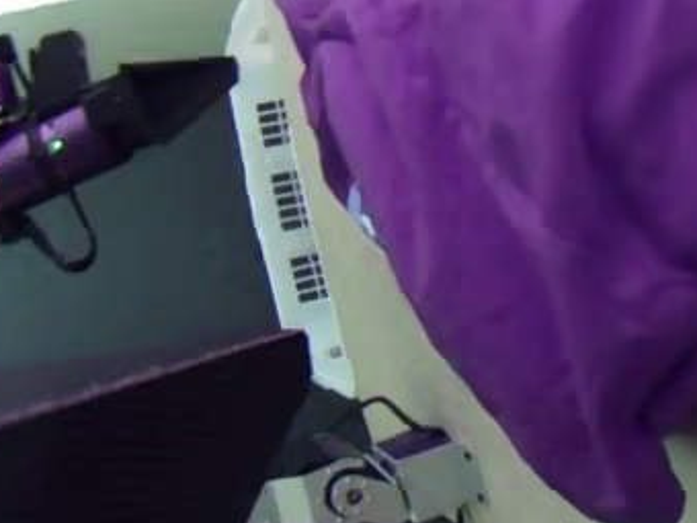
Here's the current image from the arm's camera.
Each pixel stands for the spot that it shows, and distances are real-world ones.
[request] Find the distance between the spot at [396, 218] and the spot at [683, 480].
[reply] About 186 mm
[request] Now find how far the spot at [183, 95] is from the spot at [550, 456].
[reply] About 335 mm
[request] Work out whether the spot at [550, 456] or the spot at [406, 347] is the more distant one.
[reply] The spot at [406, 347]
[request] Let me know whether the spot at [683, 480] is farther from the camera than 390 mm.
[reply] No
